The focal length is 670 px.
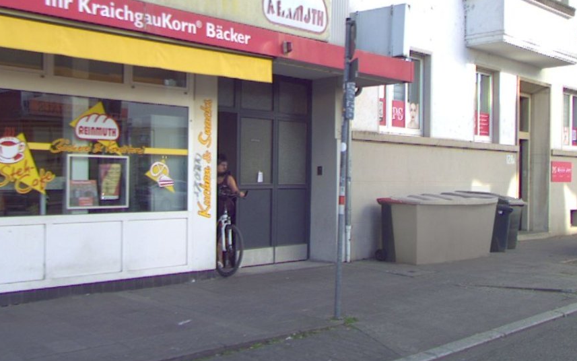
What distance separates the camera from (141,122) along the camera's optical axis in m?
8.78

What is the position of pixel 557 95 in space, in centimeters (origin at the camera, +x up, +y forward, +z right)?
(204, 1787, 665)

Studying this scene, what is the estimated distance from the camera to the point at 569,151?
1844 centimetres

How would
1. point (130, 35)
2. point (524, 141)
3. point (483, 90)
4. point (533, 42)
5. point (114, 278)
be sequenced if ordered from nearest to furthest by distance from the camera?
point (130, 35) < point (114, 278) < point (533, 42) < point (483, 90) < point (524, 141)

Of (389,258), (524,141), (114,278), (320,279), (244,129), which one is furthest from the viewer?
(524,141)

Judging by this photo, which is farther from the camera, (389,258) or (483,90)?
(483,90)

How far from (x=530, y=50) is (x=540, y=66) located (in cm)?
148

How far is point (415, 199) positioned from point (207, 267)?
157 inches

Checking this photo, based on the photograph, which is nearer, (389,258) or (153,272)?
(153,272)

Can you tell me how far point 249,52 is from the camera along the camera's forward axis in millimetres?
8183

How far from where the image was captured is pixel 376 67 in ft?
33.2

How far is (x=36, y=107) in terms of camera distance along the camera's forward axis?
10726 mm

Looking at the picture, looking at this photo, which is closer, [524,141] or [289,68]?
[289,68]

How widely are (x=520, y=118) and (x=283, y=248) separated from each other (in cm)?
793

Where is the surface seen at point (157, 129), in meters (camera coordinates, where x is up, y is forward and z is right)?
(0.65, 8.66, -1.73)

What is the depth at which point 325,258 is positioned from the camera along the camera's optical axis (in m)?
11.3

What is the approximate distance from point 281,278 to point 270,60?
319cm

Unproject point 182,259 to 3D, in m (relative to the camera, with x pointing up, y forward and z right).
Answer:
(-1.02, 8.88, -1.43)

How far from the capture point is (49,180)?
7.49m

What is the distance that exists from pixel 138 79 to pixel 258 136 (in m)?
2.82

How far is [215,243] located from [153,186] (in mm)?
1646

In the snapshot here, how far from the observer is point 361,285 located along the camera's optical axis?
8963 millimetres

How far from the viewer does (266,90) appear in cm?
1076
